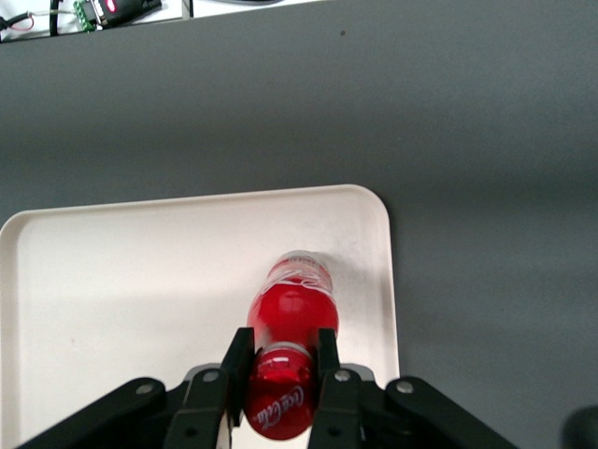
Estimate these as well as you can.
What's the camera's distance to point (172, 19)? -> 34.9 centimeters
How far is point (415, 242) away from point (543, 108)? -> 15.9 centimeters
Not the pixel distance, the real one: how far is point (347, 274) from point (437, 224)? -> 9.0 centimeters
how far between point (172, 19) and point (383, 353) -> 37.1 centimeters
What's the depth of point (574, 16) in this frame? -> 30.7 centimeters
